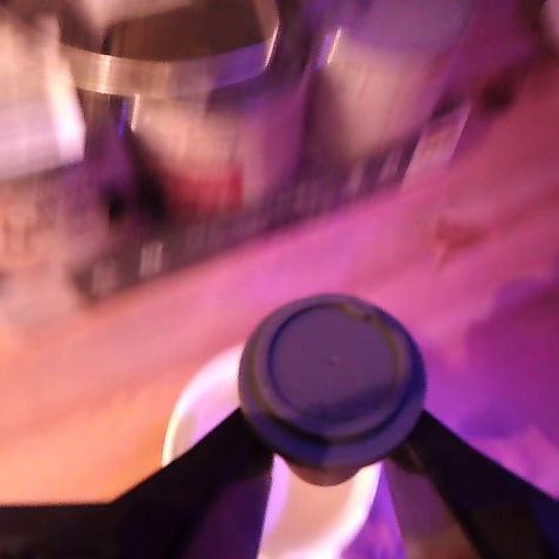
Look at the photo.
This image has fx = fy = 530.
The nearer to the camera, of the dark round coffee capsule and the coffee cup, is the dark round coffee capsule.
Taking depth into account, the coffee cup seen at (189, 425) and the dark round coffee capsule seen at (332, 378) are five inches apart.
